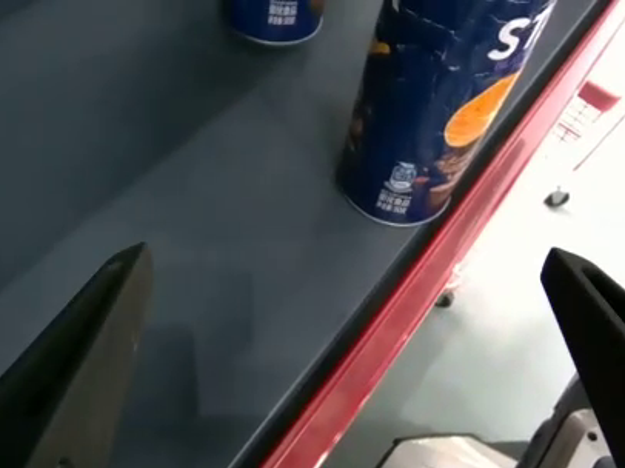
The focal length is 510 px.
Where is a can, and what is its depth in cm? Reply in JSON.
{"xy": [448, 51], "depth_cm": 19.6}
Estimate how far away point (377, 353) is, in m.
0.267
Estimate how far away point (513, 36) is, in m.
0.190
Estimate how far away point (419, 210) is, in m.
0.271
